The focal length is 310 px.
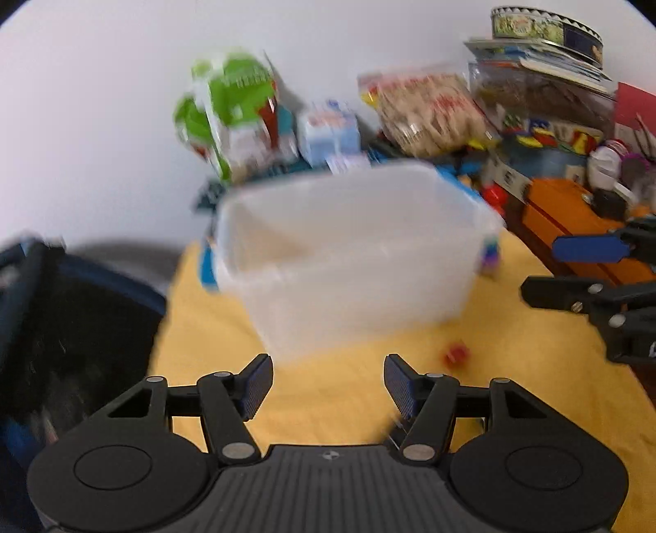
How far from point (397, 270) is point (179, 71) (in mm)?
657

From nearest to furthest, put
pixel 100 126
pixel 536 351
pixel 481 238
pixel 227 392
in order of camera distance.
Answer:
pixel 227 392
pixel 481 238
pixel 536 351
pixel 100 126

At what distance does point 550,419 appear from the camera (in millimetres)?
60

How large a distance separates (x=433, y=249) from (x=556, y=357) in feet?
0.70

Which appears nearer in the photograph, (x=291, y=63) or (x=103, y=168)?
(x=291, y=63)

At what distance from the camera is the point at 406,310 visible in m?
0.32

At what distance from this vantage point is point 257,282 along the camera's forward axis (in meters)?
0.23

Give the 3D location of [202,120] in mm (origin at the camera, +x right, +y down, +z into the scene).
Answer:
(-233, -320, 473)

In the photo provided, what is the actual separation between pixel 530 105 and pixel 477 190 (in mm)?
241

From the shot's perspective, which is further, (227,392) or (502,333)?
(502,333)

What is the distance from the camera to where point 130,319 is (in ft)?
2.11

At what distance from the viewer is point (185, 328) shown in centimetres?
38.8

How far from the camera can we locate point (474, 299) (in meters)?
0.38

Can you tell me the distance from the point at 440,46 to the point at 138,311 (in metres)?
1.00

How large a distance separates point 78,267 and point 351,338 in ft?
1.87

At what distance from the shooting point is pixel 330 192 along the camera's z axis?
14.94 inches

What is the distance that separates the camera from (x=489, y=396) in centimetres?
8.7

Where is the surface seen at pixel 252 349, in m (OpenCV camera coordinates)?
(-0.088, 0.069, 0.352)

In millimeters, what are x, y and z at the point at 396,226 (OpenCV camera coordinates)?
(99, -94, 427)

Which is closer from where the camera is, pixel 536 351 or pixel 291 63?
pixel 536 351

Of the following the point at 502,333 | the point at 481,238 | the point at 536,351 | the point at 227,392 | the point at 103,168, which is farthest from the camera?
the point at 103,168

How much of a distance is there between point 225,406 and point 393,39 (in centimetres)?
77.3

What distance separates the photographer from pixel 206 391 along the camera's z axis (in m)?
0.09
